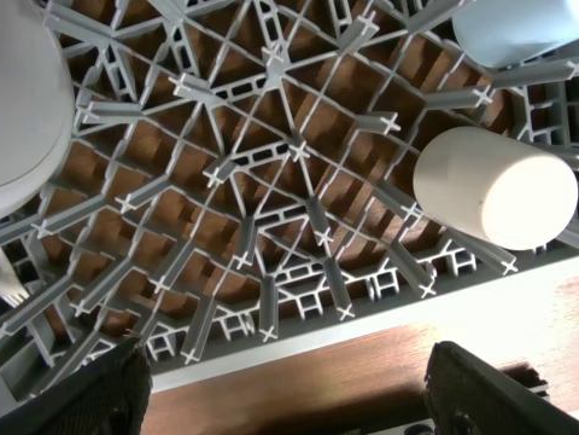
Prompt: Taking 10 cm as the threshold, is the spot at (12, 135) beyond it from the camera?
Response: Yep

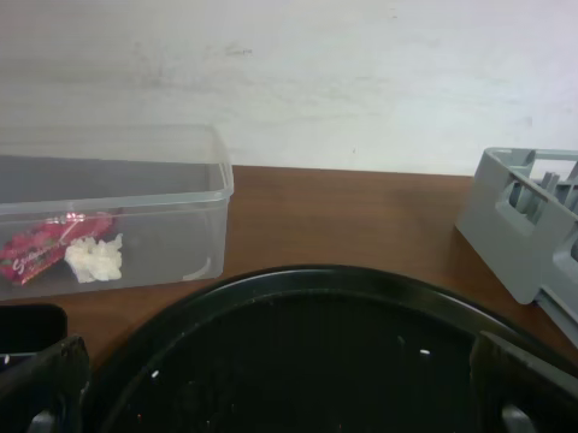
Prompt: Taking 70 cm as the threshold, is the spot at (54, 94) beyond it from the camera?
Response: Nope

